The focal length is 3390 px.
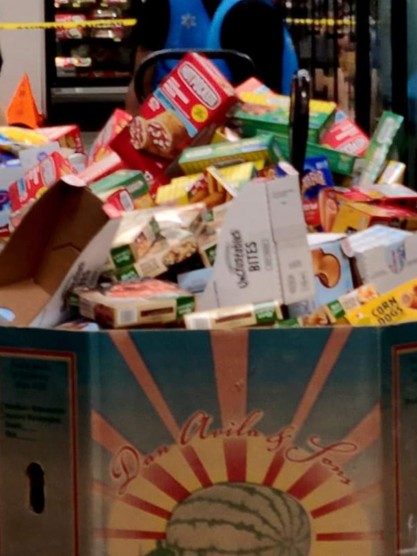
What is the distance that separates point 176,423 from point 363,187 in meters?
1.86

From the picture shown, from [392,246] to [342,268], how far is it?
12 centimetres

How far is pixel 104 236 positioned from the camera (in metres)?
6.74

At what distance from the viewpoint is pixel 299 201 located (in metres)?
6.88

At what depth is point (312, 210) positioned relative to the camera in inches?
315

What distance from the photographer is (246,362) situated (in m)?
6.43

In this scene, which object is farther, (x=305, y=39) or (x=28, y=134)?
(x=305, y=39)

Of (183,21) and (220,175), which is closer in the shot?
(220,175)

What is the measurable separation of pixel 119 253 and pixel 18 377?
459 mm

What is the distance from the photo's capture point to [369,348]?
255 inches

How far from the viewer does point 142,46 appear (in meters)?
12.5

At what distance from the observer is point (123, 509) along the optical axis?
648 centimetres

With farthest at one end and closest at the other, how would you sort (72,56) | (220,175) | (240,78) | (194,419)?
(72,56), (240,78), (220,175), (194,419)

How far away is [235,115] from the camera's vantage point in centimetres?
841

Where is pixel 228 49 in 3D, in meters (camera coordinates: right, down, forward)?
(0.06, -0.72, 10.61)

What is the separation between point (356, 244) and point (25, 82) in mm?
9737

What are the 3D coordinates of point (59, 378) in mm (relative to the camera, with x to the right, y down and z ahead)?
(-288, 193, 6525)

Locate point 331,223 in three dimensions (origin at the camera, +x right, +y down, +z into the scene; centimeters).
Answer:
(28, -13, 782)

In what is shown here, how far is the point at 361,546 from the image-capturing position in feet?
21.4

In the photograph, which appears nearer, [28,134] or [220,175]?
[220,175]

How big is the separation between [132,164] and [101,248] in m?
1.78

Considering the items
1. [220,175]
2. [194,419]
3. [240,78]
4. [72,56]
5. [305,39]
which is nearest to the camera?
[194,419]

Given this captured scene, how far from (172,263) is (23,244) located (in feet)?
1.29
